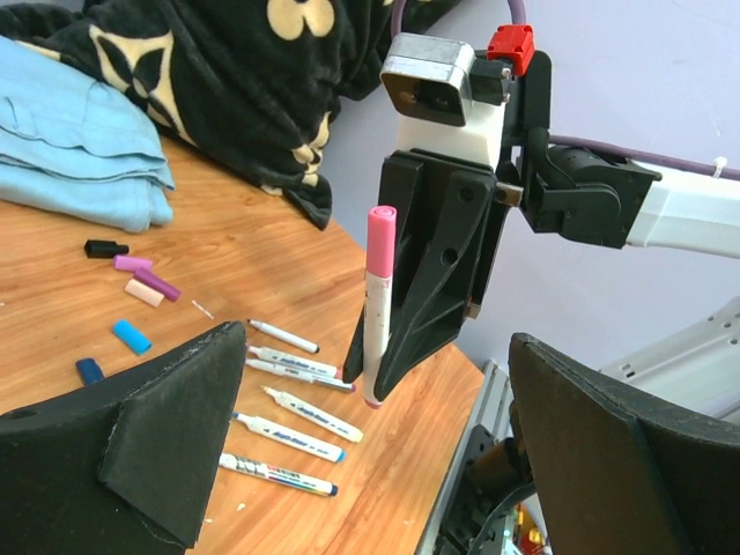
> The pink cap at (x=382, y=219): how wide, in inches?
Roughly 0.5in
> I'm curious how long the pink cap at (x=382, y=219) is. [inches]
Roughly 1.2in
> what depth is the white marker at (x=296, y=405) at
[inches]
Roughly 16.3in
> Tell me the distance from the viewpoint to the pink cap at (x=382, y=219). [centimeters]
Roughly 18.8cm
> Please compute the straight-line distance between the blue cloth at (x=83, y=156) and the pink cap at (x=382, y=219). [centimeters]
Roughly 37.7cm
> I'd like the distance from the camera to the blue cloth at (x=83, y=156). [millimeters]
Roughly 423mm
